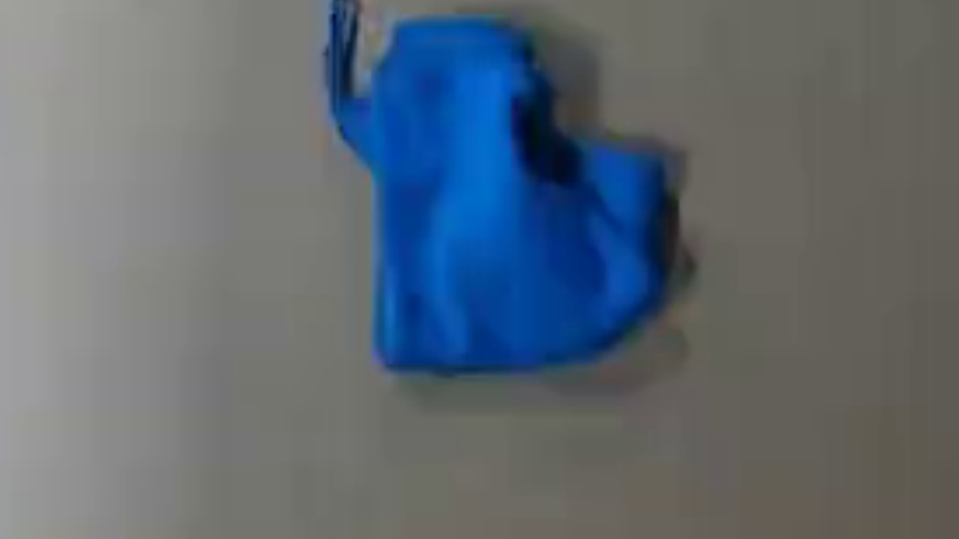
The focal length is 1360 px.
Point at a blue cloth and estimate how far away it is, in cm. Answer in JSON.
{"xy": [519, 232], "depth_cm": 54.4}
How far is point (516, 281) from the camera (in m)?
0.553
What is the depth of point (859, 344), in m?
0.585
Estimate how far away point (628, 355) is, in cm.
58.5
